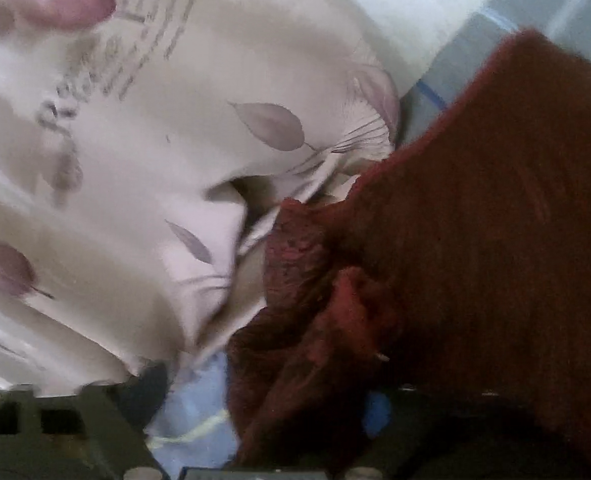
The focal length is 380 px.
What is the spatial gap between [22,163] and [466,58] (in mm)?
575

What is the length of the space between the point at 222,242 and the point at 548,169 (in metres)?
0.427

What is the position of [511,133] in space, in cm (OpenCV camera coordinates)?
(11.8, -6.1, 17.5)

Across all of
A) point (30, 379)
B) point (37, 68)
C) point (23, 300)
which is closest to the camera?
point (37, 68)

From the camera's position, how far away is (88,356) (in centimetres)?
66.5

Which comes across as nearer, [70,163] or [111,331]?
[70,163]

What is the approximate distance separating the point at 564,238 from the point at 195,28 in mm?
360

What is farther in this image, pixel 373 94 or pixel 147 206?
pixel 147 206

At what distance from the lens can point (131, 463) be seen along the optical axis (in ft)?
0.177

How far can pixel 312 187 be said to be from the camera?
433mm

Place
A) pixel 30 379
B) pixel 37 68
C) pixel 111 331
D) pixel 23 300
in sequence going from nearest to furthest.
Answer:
pixel 37 68
pixel 23 300
pixel 111 331
pixel 30 379

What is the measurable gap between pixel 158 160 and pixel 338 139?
0.194 meters

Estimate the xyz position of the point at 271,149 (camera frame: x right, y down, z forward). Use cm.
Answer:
(-2.6, -10.2, 41.4)

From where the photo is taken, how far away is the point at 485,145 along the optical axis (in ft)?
0.612

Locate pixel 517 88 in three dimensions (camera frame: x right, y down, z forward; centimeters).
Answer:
(13.0, -9.1, 18.0)

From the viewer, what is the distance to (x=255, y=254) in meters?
0.510

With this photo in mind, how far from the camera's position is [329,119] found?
0.403 meters

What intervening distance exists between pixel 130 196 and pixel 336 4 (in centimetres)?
37.3

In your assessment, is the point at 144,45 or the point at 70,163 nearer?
the point at 144,45

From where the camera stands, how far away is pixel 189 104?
14.54 inches

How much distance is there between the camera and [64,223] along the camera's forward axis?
0.508 meters

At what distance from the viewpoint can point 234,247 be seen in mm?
518

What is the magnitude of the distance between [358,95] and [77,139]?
0.952ft
